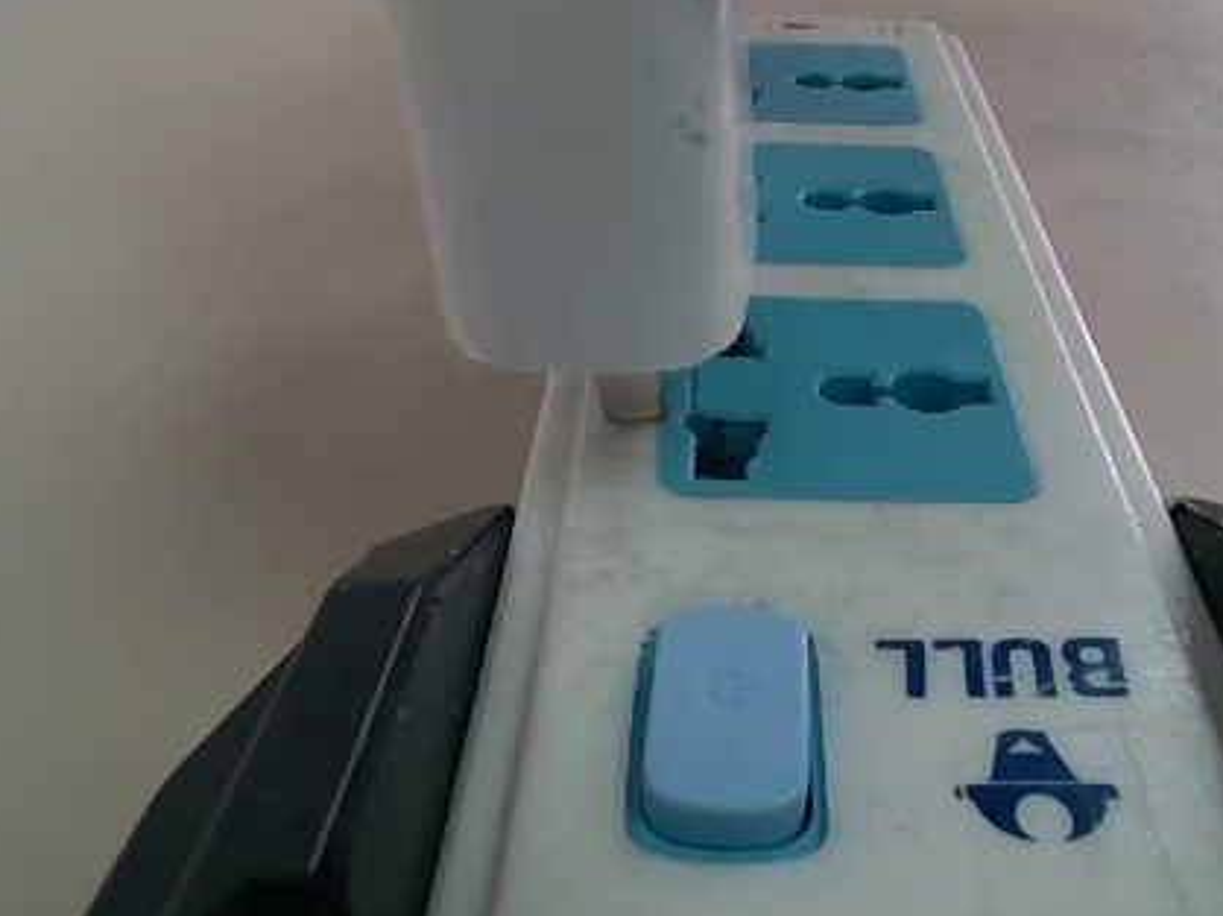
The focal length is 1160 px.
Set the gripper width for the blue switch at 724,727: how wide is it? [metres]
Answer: 0.013 metres.
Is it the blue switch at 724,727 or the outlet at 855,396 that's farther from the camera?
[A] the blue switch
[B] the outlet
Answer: B
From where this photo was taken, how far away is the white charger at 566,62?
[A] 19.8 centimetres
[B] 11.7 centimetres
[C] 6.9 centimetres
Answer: C
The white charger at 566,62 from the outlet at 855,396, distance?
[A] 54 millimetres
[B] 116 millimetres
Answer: A
